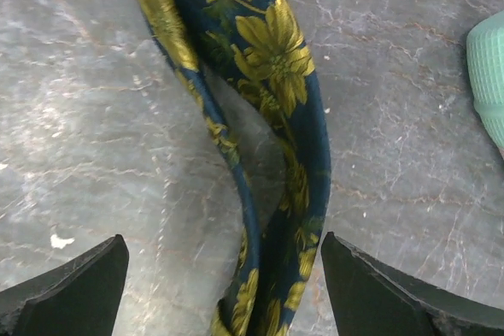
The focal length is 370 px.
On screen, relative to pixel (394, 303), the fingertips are higher.
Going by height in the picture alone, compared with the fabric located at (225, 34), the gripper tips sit lower.
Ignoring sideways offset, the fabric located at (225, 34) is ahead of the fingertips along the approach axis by 0.067 m.
